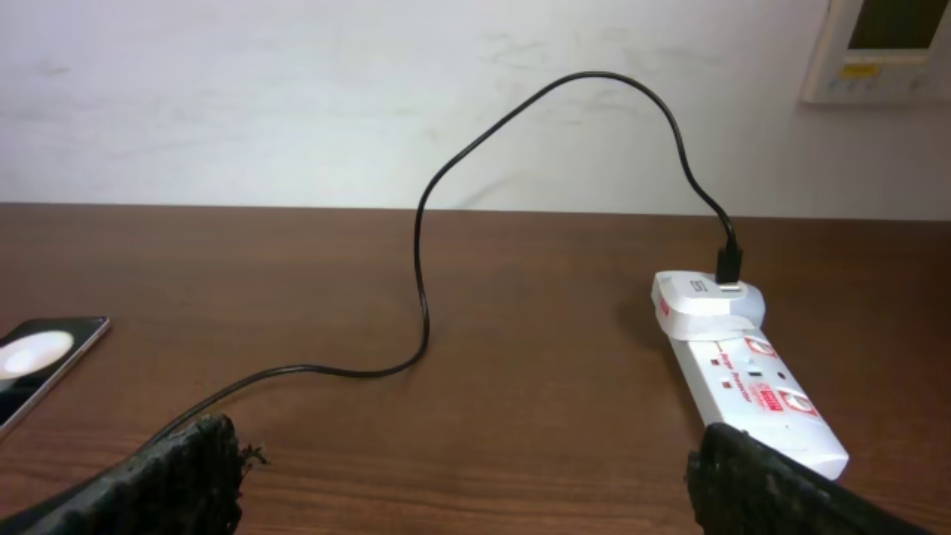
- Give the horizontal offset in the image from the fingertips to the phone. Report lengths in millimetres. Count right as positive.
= -340
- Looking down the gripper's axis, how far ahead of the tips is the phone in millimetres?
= 244
